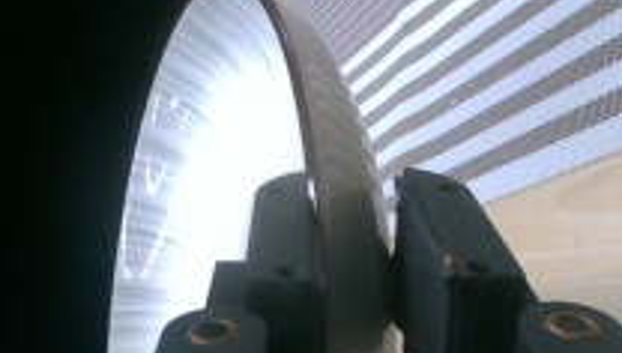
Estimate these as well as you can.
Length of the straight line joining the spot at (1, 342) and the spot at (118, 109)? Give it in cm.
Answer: about 59.3 centimeters
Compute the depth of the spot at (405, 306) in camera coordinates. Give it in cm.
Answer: about 9.4 centimeters
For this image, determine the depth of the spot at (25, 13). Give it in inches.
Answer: about 59.0 inches
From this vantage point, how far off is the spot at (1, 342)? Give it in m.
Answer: about 1.361 meters
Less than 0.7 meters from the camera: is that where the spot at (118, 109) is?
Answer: no
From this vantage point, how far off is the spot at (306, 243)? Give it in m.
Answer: about 0.086 meters
